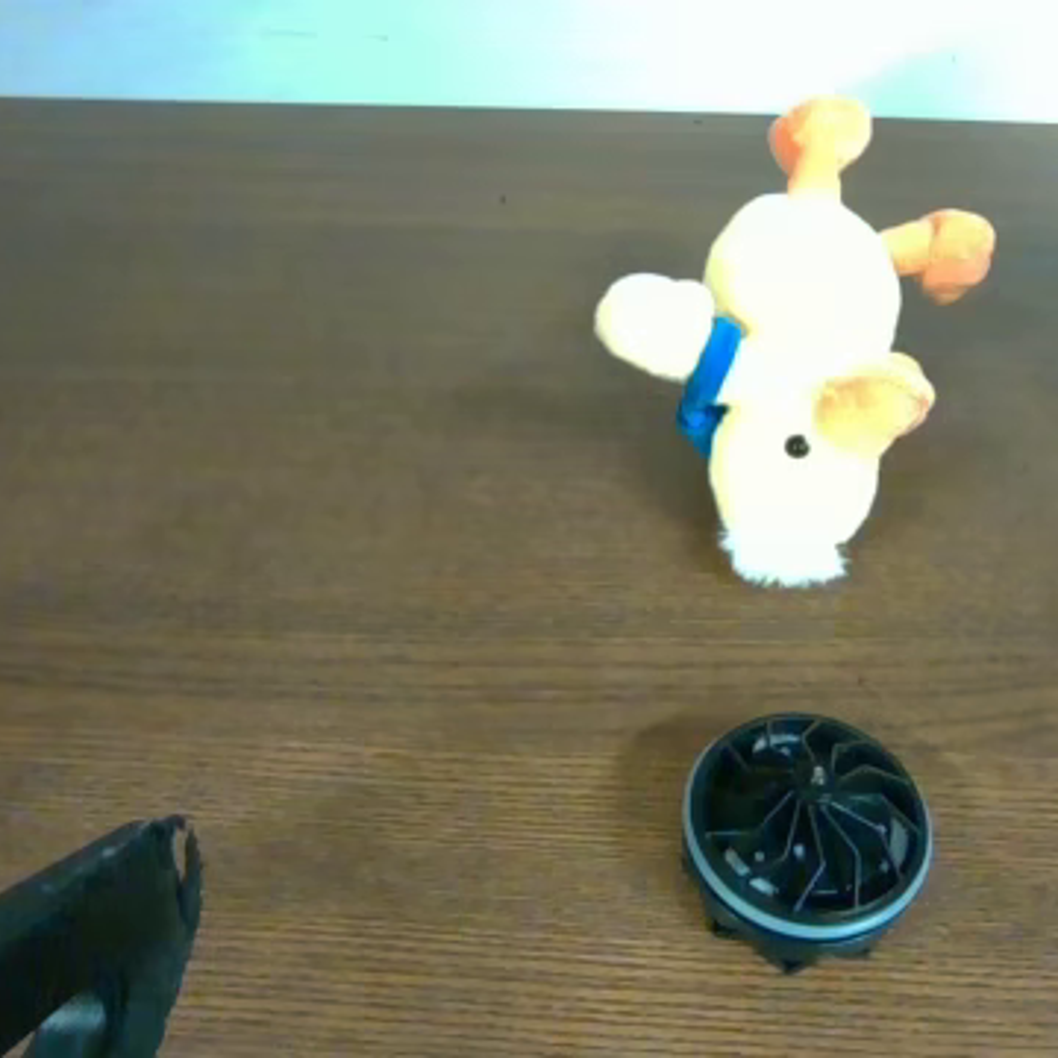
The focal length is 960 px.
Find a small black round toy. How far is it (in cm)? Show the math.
Pixel: (806, 812)
Edge pixels: (776, 715), (836, 954)
Span in the image = √((836 - 776)² + (954 - 715)²) = 246 px
Real span ≈ 5.2 cm
Depth = focal length × real span / span in the image = 960 × 5.2 / 246 = 20.3 cm
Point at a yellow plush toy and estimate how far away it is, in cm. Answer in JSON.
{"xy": [774, 336], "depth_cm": 27.5}
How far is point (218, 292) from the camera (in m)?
0.397
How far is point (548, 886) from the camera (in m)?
0.211
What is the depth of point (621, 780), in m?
0.232
